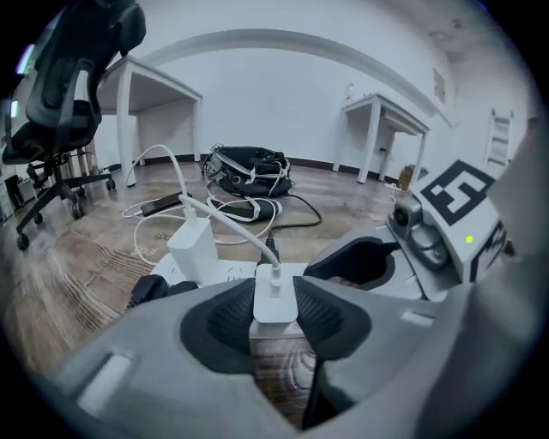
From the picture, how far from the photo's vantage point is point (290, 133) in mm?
1255

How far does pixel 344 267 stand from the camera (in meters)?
0.142

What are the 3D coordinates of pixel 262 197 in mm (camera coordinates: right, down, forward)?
(-40, -62, 423)

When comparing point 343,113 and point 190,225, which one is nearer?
point 190,225

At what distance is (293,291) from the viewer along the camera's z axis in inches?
3.60

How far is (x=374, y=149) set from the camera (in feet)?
4.269

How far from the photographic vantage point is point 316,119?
46.34 inches

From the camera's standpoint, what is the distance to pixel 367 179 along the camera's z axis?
126.2 cm

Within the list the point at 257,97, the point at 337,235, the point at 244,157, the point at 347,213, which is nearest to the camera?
the point at 337,235

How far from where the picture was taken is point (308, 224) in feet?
1.057

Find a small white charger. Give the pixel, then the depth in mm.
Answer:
(275, 288), 89 mm

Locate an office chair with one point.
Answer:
(61, 103)

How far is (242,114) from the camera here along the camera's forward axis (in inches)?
45.05

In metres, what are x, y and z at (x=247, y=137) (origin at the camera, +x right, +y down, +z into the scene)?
(-0.291, -0.859, 1.270)

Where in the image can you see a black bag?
[250,167]

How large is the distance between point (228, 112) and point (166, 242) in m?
1.497

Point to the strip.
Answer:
(226,275)

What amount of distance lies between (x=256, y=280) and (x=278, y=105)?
1578 millimetres

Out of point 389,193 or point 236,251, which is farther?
point 389,193

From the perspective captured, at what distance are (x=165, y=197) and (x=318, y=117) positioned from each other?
1.538 m

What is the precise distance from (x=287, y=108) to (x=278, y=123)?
0.188 metres
